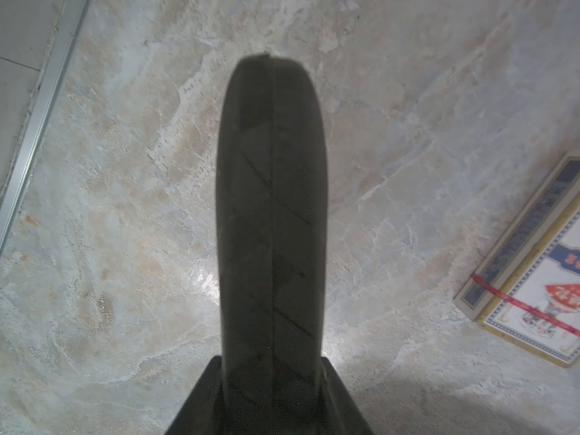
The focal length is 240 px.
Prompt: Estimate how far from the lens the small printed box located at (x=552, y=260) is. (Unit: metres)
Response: ~0.123 metres

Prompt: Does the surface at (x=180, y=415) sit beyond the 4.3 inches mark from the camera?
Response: no

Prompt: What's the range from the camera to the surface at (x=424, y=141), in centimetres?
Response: ~13.0 centimetres

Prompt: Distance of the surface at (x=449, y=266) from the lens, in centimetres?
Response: ~14.5 centimetres

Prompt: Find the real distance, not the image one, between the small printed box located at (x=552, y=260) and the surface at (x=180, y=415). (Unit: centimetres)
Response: ~16.7 centimetres

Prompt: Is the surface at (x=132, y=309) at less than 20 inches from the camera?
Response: yes

